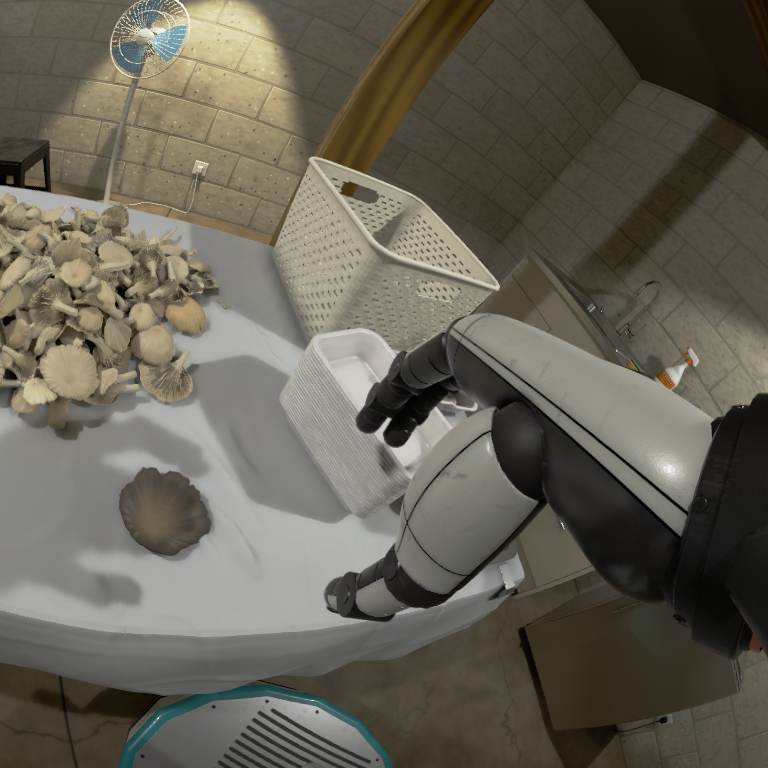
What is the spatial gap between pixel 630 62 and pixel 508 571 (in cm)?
306.4

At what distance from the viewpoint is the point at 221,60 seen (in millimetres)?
1194

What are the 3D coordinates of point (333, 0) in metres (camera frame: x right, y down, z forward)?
(-0.252, -1.911, 1.065)

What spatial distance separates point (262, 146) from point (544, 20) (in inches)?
73.68

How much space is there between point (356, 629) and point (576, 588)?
190.5cm

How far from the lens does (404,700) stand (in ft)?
2.813

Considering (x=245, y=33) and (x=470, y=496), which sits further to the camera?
(x=245, y=33)

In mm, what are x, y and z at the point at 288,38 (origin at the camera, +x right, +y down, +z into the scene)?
(-483, -1749, 1196)

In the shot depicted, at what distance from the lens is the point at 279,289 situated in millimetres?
587

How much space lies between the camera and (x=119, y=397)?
320 millimetres

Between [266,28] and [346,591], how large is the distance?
7.173 feet

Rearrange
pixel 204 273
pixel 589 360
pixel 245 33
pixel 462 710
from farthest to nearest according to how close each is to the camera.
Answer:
pixel 245 33, pixel 462 710, pixel 204 273, pixel 589 360

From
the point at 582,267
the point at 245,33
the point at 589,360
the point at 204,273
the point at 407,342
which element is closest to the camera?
the point at 589,360

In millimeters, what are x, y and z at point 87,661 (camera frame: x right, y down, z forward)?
(-279, 261, 185)

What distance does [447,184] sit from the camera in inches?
83.04

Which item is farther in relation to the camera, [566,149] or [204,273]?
[566,149]

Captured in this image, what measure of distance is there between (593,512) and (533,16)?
2.562 m

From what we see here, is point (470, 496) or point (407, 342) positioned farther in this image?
point (407, 342)

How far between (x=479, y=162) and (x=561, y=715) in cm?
301.2

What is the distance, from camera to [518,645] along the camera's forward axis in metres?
1.197

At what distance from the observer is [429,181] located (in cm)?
207.2

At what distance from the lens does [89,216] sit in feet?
1.088

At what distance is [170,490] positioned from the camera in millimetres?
282
